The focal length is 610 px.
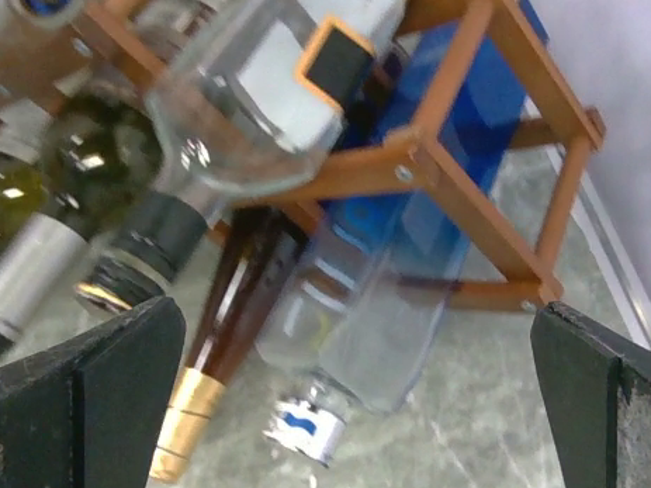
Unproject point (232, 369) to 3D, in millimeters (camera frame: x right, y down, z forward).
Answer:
(-54, 74, 369)

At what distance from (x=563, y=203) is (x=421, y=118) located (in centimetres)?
11.3

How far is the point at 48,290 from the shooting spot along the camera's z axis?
0.304 metres

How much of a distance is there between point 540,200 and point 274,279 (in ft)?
0.833

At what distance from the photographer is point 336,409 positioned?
279 millimetres

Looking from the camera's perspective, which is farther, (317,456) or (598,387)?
(317,456)

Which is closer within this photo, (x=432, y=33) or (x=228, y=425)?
(x=432, y=33)

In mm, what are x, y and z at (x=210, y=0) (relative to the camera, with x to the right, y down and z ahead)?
(-64, -136, 347)

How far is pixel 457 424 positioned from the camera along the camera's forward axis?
422 mm

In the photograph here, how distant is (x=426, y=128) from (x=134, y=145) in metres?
0.155

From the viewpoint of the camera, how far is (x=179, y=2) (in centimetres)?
34.4

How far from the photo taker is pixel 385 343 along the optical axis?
0.284m

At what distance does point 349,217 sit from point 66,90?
0.166m

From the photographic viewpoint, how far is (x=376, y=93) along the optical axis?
1.251ft

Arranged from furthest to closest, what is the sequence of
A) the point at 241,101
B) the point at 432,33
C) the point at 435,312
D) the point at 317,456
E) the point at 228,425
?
the point at 228,425, the point at 432,33, the point at 435,312, the point at 317,456, the point at 241,101

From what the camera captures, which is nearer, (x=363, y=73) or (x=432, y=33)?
(x=363, y=73)

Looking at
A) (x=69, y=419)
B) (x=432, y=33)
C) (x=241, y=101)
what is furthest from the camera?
(x=432, y=33)

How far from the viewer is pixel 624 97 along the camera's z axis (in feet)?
1.606

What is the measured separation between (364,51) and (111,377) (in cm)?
21.1

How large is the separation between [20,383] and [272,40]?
0.190 metres

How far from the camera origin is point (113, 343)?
0.116 meters

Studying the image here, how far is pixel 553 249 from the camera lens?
0.307 meters

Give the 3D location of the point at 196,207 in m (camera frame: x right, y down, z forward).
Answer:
(-0.050, -0.014, 0.244)
